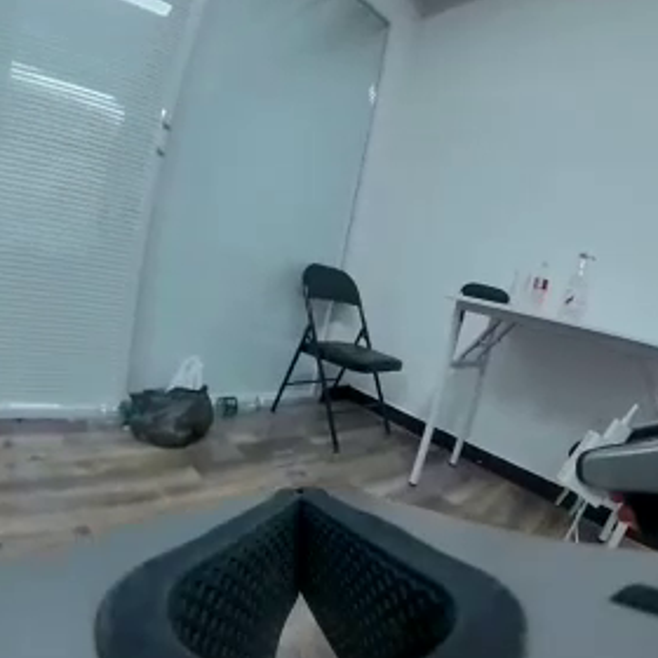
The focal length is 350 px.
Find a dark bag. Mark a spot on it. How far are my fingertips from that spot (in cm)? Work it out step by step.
Where the fingertips would meet: at (320, 477), depth ≈ 11.0 cm
Dark bag: at (160, 414), depth ≈ 127.3 cm
Forward = object depth − fingertip depth = 127.3 − 11.0 = 116.3 cm
Right of the fingertips ≈ -52.3 cm
Down from the fingertips ≈ 32.9 cm
Total distance = √(forward² + right² + down²) = √(116.3² + (-52.3)² + 32.9²) = 131.7 cm
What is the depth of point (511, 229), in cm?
151.4
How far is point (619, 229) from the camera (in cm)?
114.7
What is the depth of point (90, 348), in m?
1.286
